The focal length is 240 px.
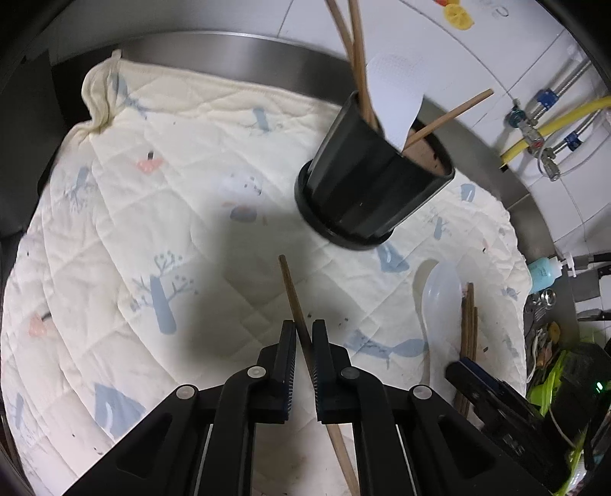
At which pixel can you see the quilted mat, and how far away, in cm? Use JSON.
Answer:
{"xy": [152, 190], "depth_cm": 16.9}

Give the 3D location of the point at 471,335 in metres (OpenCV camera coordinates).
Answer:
(0.204, 0.087, 0.229)

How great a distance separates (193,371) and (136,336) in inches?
1.87

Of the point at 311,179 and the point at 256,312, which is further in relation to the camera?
the point at 311,179

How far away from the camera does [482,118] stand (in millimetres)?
248

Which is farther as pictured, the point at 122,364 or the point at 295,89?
the point at 295,89

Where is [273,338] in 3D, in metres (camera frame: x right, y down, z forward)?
(-0.023, 0.053, 0.163)

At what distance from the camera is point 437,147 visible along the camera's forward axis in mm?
172

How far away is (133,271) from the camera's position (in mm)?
142

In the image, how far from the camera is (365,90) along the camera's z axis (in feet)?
0.454

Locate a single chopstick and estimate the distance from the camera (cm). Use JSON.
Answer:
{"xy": [291, 289], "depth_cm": 17.0}

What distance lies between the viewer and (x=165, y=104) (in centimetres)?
18.8

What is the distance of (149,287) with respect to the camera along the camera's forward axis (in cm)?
14.3

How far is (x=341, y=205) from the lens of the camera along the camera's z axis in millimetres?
181

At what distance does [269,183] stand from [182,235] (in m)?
0.096

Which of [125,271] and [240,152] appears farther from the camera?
[240,152]

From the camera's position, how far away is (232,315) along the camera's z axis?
0.159 meters

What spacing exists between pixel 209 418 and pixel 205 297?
10.8cm

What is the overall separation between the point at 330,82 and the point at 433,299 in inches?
10.77
